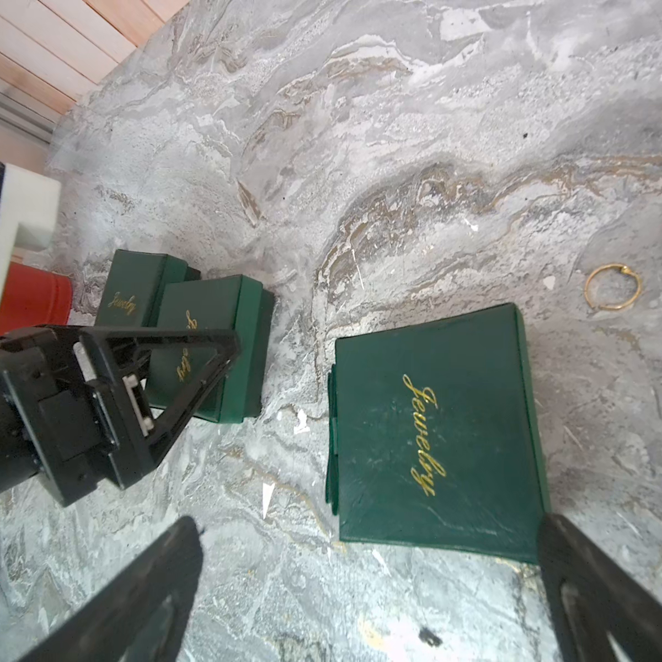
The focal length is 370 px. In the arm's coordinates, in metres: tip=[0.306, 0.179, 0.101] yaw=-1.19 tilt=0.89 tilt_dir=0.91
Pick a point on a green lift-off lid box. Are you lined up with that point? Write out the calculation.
Green lift-off lid box: pixel (231, 302)
Where the gripper would land if it went straight down: (453, 505)
Gap right in the image ~ -0.134 m
Gap up in the image ~ 0.097 m
Image right, in the arm's axes = (cos(yaw), sin(yaw)) = (cos(-1.19), sin(-1.19)) = (0.372, -0.928)
Image up, in the arm's axes = (-sin(yaw), cos(yaw)) = (0.928, 0.372)
Move = gap right * image right + gap up * image up = -0.134 * (0.372, -0.928) + 0.097 * (0.928, 0.372) = (0.040, 0.160) m
Goal = tip + move = (0.306, 0.179) + (0.040, 0.160) = (0.346, 0.339) m
Distance to move = sqrt(0.040**2 + 0.160**2) = 0.165 m
Lined up (within 0.02 m)? 0.165 >= 0.02, so no
